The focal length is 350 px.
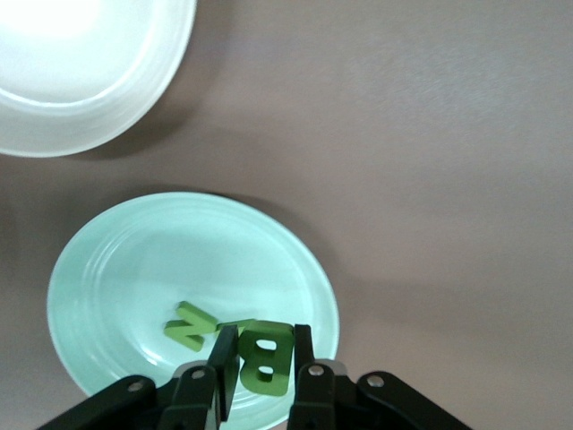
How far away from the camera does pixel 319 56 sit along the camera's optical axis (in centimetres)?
21.0

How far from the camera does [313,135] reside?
0.225 metres

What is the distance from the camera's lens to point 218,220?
234mm

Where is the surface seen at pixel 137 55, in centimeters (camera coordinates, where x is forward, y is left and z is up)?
(20.3, 8.9, 9.5)

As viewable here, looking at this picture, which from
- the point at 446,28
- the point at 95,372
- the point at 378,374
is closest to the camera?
the point at 378,374

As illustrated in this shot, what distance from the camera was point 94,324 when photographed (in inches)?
9.99

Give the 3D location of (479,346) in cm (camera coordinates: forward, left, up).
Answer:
(27.1, -15.1, -10.2)

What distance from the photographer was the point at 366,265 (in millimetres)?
251

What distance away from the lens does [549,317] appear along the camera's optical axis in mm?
262

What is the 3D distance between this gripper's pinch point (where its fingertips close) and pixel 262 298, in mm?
90

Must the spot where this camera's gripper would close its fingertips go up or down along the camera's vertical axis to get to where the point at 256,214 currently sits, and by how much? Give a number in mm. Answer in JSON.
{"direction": "up", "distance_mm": 61}

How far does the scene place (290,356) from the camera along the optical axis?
0.148 meters

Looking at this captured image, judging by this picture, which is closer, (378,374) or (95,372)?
(378,374)

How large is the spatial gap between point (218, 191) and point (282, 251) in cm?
6.0

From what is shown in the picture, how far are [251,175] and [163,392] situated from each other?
0.148 meters

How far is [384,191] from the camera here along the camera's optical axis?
23.5cm

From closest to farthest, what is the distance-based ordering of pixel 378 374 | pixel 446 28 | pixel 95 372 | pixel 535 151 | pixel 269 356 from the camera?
pixel 378 374 → pixel 269 356 → pixel 446 28 → pixel 535 151 → pixel 95 372

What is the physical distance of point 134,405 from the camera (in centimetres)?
10.1

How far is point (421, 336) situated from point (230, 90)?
0.228 m

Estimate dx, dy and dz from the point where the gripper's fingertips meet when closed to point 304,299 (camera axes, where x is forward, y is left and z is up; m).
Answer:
(0.087, -0.023, 0.000)

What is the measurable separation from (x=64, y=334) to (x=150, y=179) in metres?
0.127

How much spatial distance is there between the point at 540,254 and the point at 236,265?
21.8 cm

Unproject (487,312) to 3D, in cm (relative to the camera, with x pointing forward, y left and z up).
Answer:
(26.1, -15.2, -7.3)

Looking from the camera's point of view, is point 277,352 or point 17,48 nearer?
point 277,352

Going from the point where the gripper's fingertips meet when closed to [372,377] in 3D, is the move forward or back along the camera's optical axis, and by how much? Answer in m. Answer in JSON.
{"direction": "back", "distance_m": 0.054}

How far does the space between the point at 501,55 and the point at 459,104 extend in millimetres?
35
